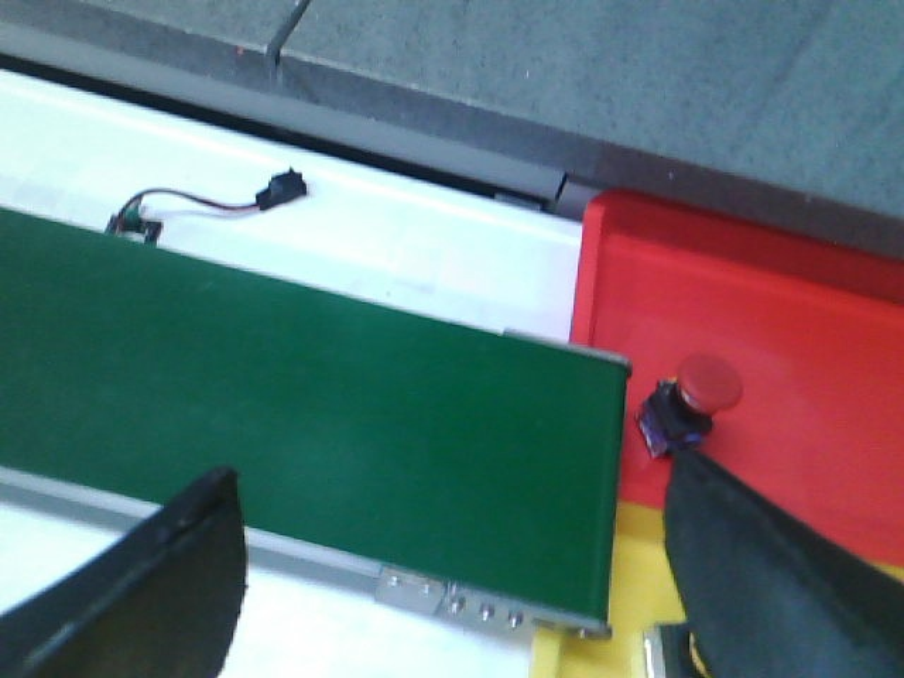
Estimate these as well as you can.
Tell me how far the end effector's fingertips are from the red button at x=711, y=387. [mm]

316 mm.

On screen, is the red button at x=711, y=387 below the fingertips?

No.

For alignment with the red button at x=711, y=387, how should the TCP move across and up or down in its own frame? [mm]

Right by 149 mm / down by 103 mm.

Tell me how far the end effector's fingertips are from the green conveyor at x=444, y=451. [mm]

251 mm.

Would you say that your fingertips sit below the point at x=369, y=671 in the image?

No.

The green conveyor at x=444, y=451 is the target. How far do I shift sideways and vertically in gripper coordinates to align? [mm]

Left by 4 mm / down by 121 mm.

